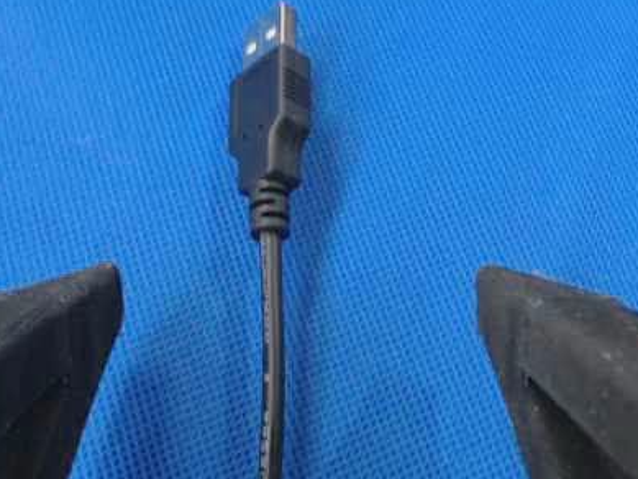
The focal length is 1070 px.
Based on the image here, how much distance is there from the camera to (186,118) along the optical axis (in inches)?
7.96

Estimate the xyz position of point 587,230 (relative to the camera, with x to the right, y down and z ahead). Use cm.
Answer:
(5.0, -0.2, 19.9)

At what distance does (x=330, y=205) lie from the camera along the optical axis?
0.642 feet

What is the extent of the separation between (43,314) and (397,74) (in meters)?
0.109

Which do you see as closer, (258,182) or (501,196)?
(258,182)

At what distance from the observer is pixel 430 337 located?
0.185 m

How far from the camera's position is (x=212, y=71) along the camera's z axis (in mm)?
208

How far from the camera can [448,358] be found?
18.4cm

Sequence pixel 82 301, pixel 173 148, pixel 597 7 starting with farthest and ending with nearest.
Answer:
pixel 597 7, pixel 173 148, pixel 82 301

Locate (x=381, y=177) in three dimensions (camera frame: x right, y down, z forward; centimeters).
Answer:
(1.2, -1.2, 20.0)

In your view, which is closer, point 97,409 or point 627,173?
point 97,409

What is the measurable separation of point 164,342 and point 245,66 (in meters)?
0.055

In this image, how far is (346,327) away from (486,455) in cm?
3.2

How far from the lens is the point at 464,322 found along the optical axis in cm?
18.7

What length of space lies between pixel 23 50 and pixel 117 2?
2.1 centimetres

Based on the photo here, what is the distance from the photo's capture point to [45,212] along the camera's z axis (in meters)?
0.190

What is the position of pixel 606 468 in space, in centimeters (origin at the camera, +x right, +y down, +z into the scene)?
(3.4, 2.7, 12.6)

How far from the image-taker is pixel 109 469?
16.9 cm

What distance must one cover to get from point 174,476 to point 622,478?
0.242ft

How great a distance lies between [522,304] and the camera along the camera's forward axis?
133mm

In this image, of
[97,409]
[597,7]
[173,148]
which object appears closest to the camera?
[97,409]

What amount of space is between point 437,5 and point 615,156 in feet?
0.159
